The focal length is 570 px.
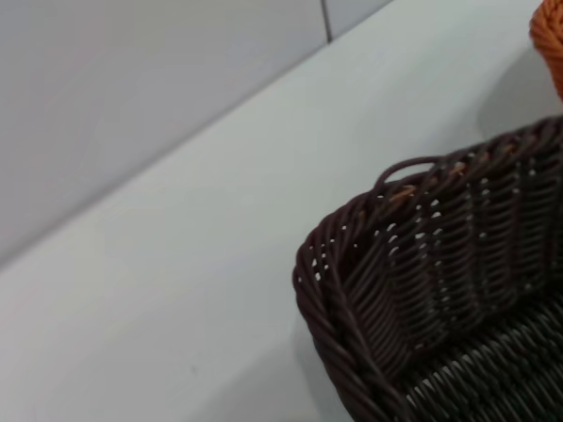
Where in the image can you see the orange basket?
[561, 39]

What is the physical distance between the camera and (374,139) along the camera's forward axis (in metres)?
0.45

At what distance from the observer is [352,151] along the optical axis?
443mm

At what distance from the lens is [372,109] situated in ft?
1.55

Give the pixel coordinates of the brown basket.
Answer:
[455,299]

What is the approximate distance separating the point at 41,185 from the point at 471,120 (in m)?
0.33

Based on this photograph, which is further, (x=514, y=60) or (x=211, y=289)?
(x=514, y=60)

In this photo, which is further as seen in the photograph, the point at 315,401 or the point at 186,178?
the point at 186,178

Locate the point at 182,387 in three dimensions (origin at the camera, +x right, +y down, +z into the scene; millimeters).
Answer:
(-59, 105, 341)

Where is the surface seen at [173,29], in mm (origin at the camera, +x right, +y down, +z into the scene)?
(-83, -140, 445)

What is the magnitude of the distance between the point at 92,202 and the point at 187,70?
13.3cm

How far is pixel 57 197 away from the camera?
0.46 m

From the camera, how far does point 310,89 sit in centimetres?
50.0

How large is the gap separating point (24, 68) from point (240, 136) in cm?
16.8

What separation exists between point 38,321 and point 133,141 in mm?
161

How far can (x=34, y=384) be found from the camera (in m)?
0.36

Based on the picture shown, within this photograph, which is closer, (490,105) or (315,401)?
(315,401)

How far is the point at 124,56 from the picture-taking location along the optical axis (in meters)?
0.43

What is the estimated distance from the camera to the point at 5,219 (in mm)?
439
